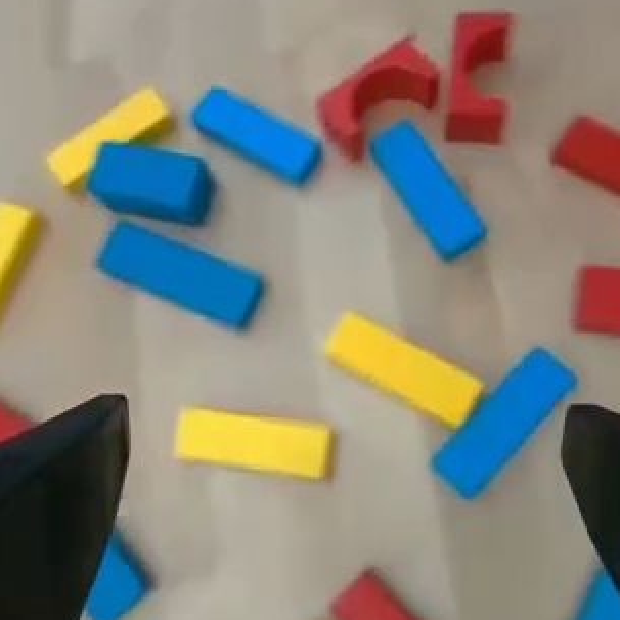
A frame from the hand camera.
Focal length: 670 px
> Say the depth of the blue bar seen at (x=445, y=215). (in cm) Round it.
34 cm
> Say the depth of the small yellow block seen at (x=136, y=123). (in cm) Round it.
38 cm
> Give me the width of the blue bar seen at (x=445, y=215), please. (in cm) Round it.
3 cm
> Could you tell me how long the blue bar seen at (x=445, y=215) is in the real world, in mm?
79 mm
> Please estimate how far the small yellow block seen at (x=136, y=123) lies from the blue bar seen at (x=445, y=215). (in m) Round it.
0.18 m
